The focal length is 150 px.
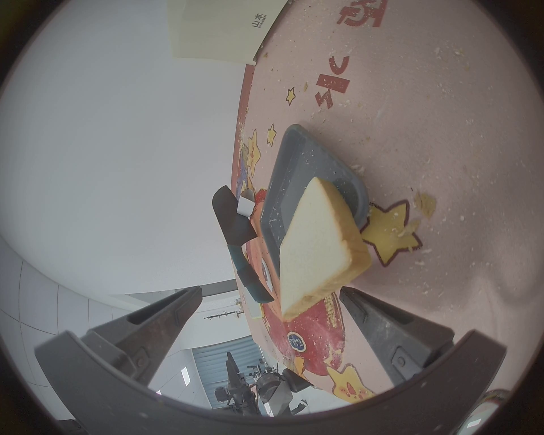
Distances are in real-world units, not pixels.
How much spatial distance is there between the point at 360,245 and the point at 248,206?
254mm

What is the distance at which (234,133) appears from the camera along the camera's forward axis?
0.403 m

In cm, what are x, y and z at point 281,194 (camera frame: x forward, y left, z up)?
(16.9, -1.2, 2.6)

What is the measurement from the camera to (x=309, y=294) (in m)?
0.084

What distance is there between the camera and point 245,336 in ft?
12.959

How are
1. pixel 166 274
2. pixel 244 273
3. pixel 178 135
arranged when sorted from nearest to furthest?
pixel 244 273 < pixel 178 135 < pixel 166 274

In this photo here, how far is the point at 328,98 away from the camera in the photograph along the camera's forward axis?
91mm

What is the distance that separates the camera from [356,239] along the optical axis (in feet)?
0.204

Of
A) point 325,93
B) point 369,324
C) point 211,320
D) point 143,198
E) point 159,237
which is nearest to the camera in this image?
point 369,324

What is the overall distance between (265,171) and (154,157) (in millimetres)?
393

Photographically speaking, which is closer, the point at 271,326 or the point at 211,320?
the point at 271,326

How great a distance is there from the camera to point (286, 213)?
0.165m

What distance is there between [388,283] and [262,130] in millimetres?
246

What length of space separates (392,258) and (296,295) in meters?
0.068

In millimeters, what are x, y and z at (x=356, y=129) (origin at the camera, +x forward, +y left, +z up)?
(78, -54, 56)

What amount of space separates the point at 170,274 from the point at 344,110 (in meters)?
1.403

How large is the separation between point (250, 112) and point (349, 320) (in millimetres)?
360

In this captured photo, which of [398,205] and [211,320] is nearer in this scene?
[398,205]

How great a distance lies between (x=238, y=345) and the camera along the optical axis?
4037 mm

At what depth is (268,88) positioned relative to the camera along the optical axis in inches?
6.98

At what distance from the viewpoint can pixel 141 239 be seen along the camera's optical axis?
0.596 meters

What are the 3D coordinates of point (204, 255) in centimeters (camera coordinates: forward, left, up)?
(95.3, 46.3, -26.8)

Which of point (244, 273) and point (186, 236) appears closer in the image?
point (244, 273)
